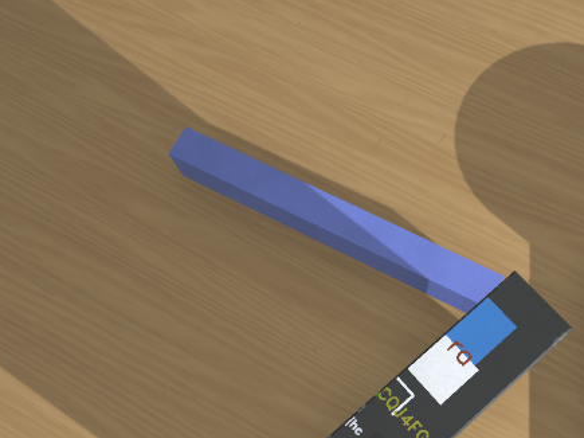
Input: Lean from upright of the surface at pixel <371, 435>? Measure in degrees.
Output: 90 degrees
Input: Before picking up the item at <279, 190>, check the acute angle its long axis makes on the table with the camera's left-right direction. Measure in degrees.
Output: 29 degrees
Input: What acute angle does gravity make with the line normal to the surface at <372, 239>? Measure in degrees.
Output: 0 degrees
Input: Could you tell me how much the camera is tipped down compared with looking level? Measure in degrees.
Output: 67 degrees
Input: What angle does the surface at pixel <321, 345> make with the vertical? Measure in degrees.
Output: 90 degrees
